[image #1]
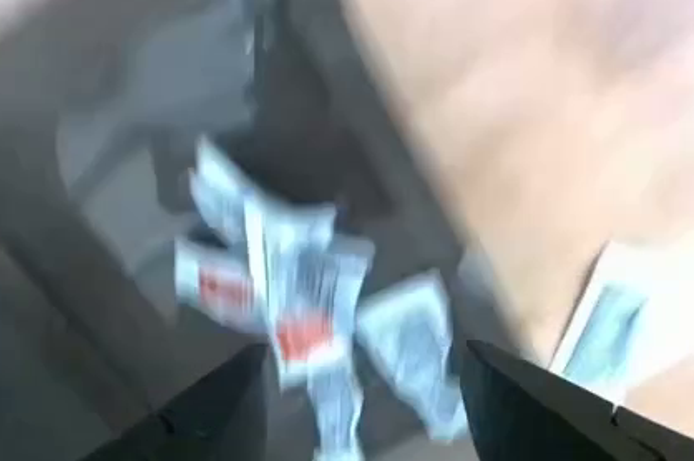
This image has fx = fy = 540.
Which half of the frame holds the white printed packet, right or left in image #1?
Left
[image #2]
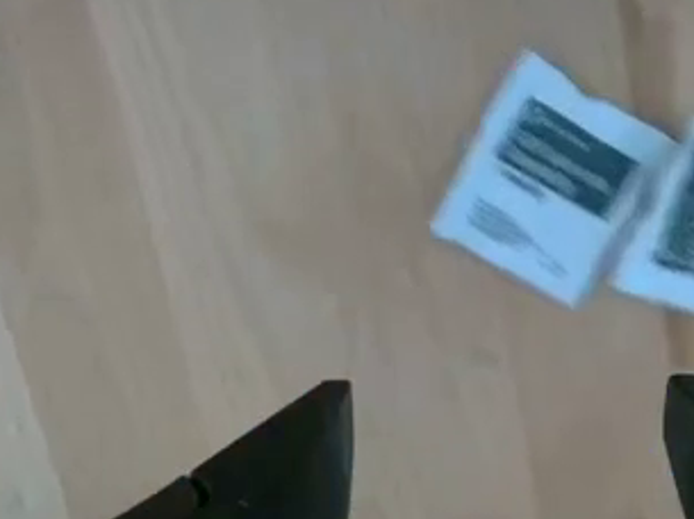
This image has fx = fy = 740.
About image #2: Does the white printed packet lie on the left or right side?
Right
